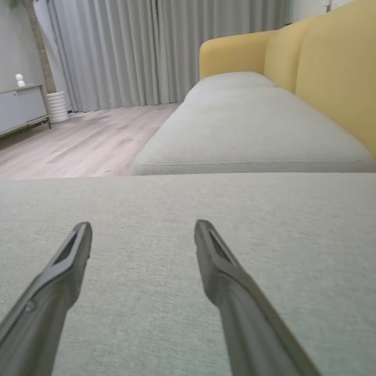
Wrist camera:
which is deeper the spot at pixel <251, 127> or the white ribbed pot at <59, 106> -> It would be the white ribbed pot at <59, 106>.
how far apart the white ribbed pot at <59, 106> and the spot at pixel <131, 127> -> approx 1.27 m
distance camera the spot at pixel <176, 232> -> The camera is 0.28 m from the spot at pixel <176, 232>.
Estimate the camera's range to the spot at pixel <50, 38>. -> 3.42 m.
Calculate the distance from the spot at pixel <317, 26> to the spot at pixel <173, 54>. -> The distance is about 2.55 m.
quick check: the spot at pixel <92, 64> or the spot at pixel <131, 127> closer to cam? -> the spot at pixel <131, 127>
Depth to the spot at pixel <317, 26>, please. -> Estimated at 1.25 m.
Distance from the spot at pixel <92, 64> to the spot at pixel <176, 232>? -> Straight line: 4.00 m.
